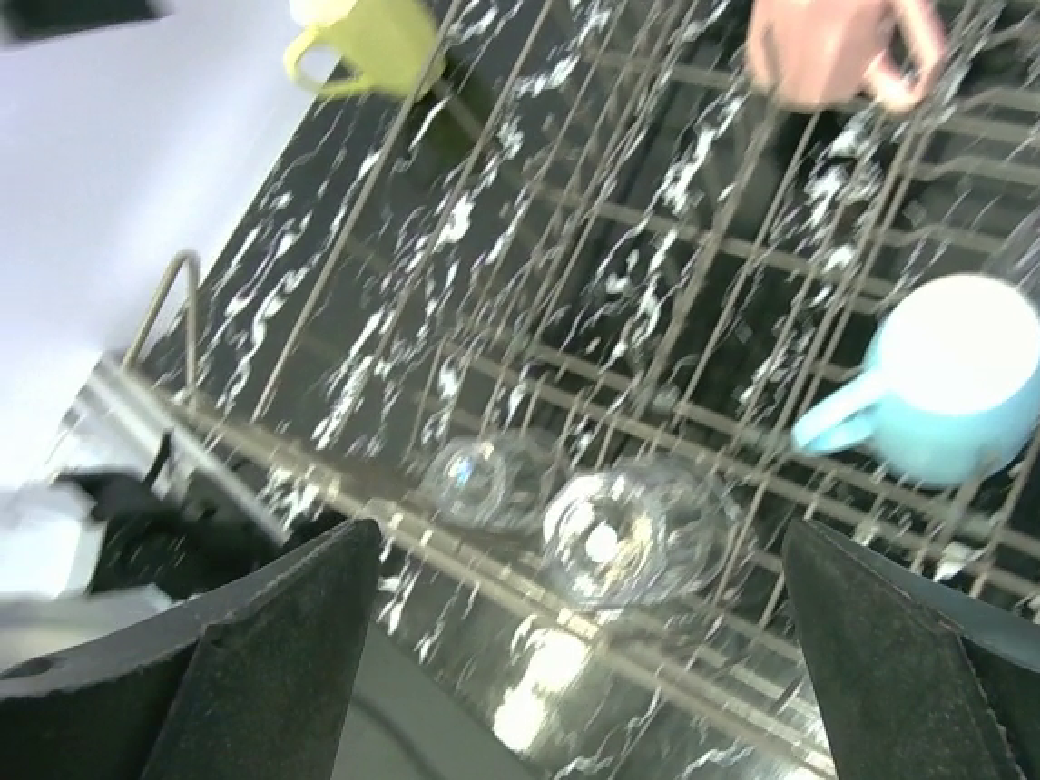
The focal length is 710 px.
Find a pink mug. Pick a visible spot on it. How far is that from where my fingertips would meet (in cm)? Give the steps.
Where the fingertips would meet: pixel (579, 536), depth ≈ 14.9 cm
Pink mug: pixel (817, 53), depth ≈ 39.5 cm
Ahead = object depth - fingertip depth = 39.5 - 14.9 = 24.6 cm
Right of the fingertips ≈ 13.1 cm
Down from the fingertips ≈ -23.8 cm
Distance = sqrt(ahead^2 + right^2 + down^2) = sqrt(24.6^2 + 13.1^2 + (-23.8)^2) = 36.6 cm
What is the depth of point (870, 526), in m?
0.413
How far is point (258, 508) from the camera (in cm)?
60.3
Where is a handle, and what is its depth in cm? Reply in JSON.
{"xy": [837, 425], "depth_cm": 34.3}
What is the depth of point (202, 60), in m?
0.655
